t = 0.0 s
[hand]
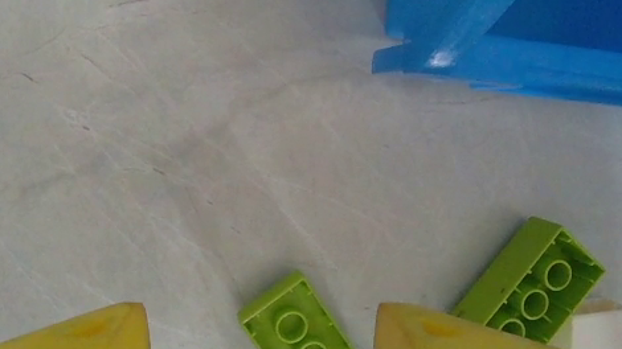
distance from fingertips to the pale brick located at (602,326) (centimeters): 21.3
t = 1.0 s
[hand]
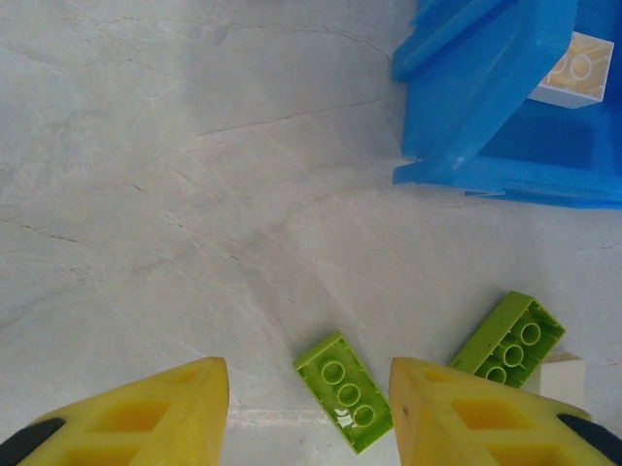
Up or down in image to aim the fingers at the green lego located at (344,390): down
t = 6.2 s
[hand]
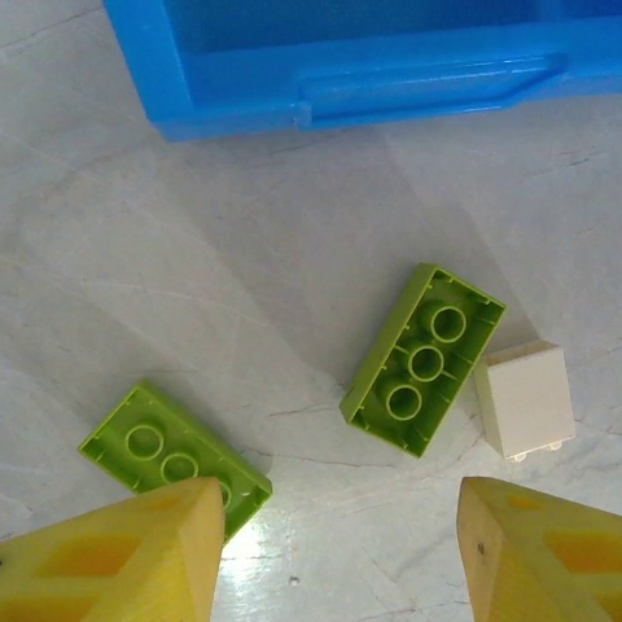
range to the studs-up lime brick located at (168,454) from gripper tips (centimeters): 10.7
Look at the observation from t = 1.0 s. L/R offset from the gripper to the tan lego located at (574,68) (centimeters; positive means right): +14.4
